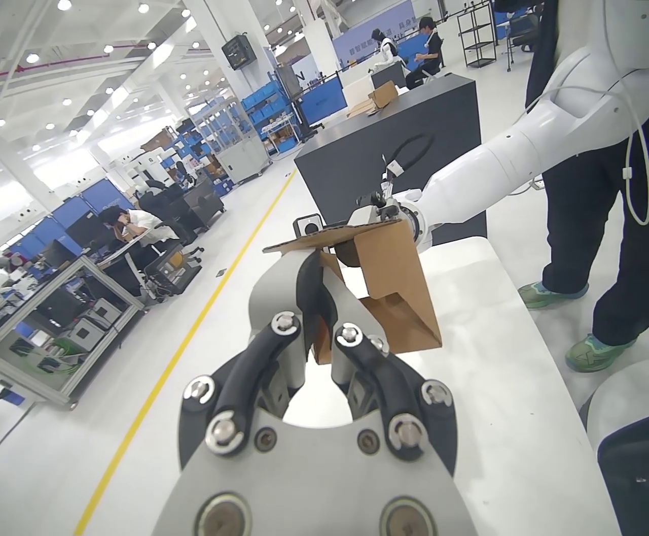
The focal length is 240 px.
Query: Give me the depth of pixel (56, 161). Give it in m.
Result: 5.15 m
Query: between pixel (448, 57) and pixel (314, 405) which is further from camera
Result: Pixel (448, 57)
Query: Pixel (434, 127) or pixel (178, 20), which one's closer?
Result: Pixel (434, 127)
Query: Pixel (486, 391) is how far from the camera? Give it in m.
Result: 0.35 m
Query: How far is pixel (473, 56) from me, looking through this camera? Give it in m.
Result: 4.63 m
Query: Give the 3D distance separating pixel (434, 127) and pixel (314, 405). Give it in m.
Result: 1.01 m
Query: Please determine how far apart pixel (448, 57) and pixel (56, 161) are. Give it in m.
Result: 9.34 m
